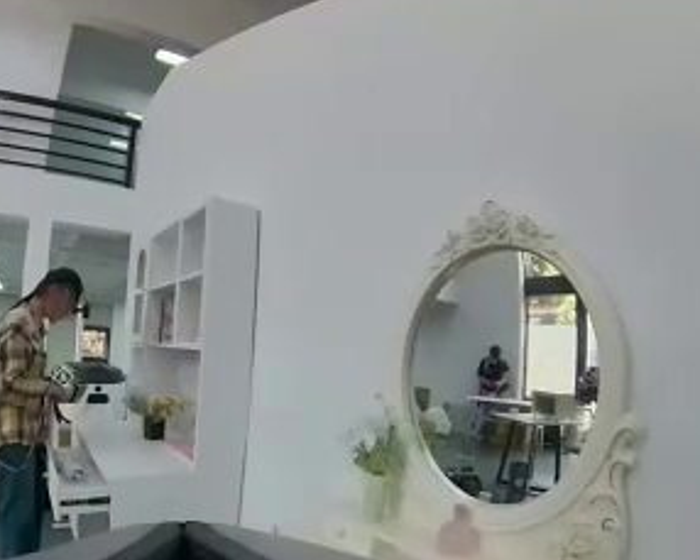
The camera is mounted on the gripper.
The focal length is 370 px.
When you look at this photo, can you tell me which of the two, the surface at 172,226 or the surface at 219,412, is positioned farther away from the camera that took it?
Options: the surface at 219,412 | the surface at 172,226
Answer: the surface at 172,226
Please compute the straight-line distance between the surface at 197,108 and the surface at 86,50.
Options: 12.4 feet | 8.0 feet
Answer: 8.0 feet
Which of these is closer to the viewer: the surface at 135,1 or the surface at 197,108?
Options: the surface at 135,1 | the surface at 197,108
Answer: the surface at 197,108
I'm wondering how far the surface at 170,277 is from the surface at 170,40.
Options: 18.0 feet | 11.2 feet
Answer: 11.2 feet
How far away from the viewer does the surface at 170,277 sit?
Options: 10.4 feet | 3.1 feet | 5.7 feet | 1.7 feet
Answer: 5.7 feet
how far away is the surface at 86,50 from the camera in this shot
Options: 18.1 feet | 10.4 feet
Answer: 10.4 feet
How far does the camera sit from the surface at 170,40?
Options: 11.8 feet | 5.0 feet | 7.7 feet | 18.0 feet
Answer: 11.8 feet
